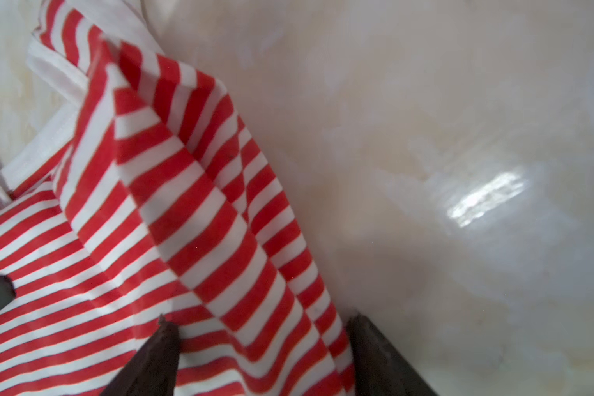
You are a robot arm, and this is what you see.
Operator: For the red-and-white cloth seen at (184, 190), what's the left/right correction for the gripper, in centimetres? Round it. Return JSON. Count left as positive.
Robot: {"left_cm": 2}
